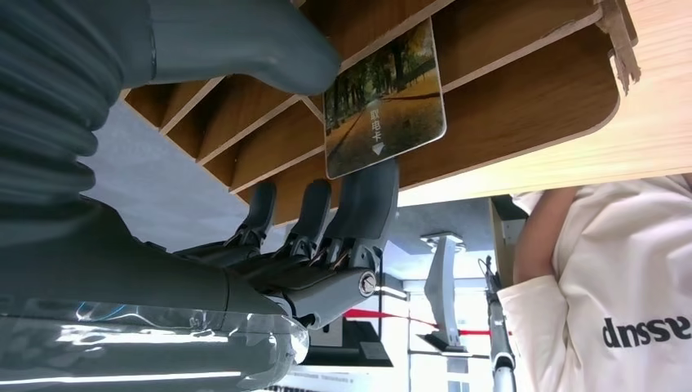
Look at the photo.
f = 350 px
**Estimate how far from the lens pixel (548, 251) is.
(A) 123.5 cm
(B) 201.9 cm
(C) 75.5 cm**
(C) 75.5 cm

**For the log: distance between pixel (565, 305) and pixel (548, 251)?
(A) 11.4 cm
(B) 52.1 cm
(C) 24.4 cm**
(A) 11.4 cm

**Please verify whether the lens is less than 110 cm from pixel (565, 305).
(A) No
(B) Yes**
(B) Yes

